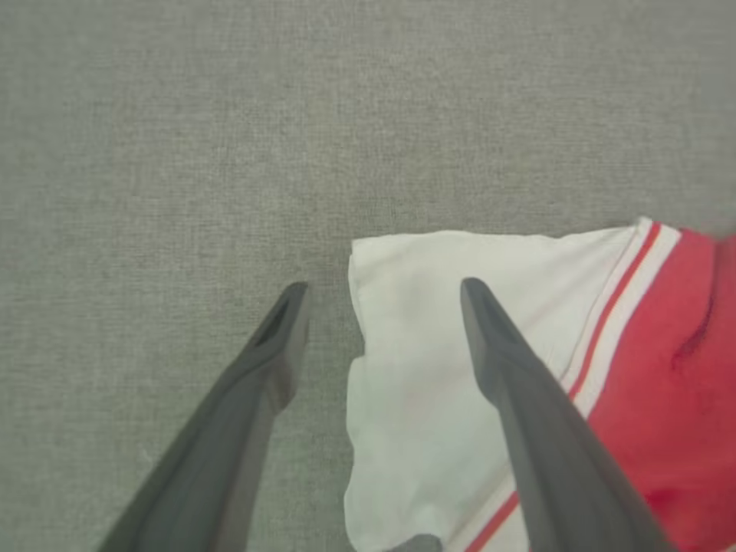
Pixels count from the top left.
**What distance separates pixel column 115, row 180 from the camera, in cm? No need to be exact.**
Roughly 18 centimetres.

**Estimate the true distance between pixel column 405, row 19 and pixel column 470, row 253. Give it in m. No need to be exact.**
Roughly 0.13 metres.

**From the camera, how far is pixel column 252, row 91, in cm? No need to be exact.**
Roughly 18 centimetres.

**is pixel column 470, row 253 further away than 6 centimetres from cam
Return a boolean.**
True

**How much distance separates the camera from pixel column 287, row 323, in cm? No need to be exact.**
Roughly 9 centimetres.

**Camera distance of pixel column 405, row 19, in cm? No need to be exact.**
Roughly 19 centimetres.

